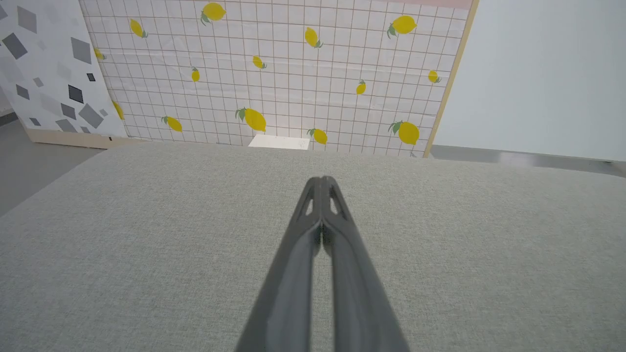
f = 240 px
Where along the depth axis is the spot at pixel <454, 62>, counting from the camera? Approximately 71.2 centimetres.
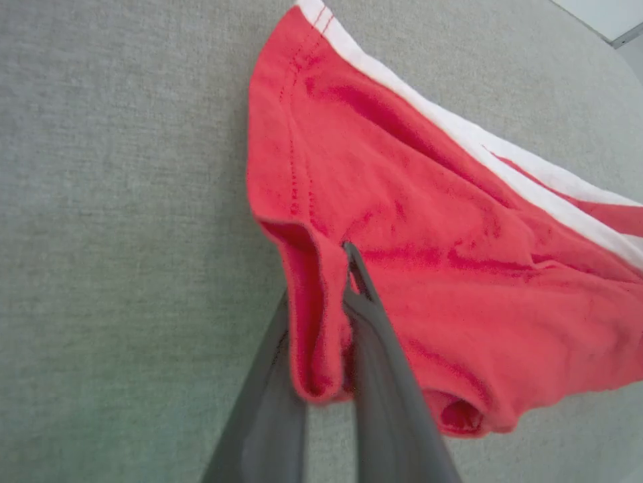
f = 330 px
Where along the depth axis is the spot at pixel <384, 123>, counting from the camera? Approximately 16.4 centimetres.
